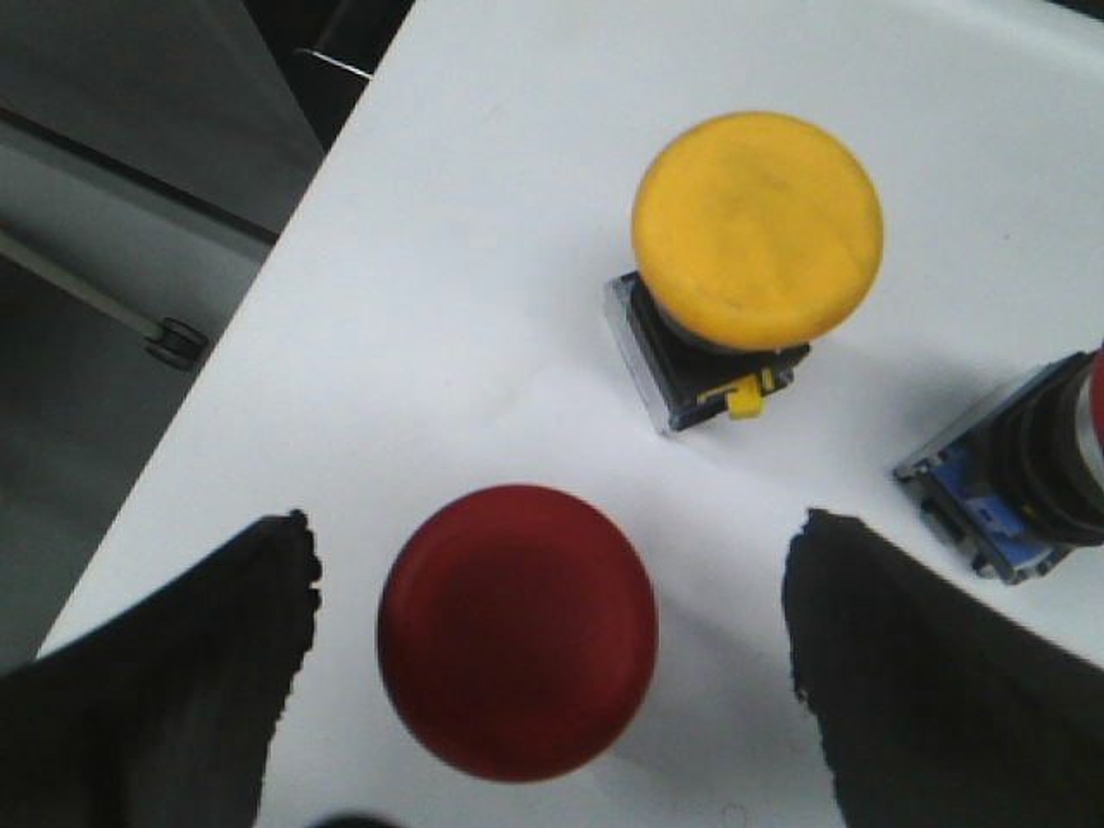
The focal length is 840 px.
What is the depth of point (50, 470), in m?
0.94
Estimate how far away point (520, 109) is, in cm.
21.9
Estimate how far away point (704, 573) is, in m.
0.19
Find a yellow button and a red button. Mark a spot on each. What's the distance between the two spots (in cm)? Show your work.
Yellow button: pixel (756, 214), depth ≈ 12.8 cm
Red button: pixel (514, 637), depth ≈ 11.3 cm
Offset across the image ≈ 6.9 cm
Depth offset = 12.8 − 11.3 = 1.5 cm
Straight-line distance = √(offset across the image² + depth offset²) = √(6.9² + 1.5²) = 7.1 cm
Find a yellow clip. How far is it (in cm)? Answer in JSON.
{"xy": [746, 395], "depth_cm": 16.2}
